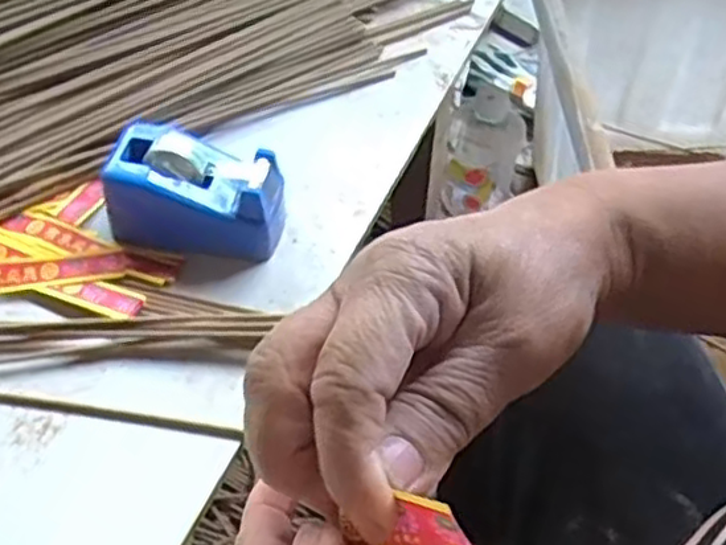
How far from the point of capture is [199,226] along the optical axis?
47.5cm

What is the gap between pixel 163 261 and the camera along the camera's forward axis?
0.481 metres

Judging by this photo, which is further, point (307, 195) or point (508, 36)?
point (508, 36)

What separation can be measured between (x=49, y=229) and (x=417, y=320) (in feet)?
1.140

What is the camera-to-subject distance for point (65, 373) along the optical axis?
0.431 meters

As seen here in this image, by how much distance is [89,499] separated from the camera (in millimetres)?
394

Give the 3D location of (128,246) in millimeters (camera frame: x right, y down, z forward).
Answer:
(-139, -15, 487)

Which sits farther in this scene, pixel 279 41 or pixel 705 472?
pixel 279 41

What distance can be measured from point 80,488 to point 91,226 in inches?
6.57

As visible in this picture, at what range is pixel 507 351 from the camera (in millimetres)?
216

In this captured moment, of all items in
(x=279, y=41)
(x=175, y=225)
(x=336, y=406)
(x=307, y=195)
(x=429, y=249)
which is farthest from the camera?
(x=279, y=41)

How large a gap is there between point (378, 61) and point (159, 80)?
0.161 meters

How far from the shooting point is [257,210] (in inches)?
18.34

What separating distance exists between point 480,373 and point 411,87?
413mm

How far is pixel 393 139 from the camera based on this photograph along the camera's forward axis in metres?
0.564

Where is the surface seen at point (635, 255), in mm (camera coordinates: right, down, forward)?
(85, -5, 260)

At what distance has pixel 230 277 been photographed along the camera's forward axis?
479mm

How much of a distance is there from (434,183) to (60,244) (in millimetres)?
455

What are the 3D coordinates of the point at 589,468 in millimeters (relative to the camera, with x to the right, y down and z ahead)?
(119, 103, 436)

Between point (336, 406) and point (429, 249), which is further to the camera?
point (429, 249)

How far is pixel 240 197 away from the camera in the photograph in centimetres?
46.2

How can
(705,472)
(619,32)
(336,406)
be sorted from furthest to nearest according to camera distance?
(619,32) > (705,472) > (336,406)

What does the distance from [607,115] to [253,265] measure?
2.438ft
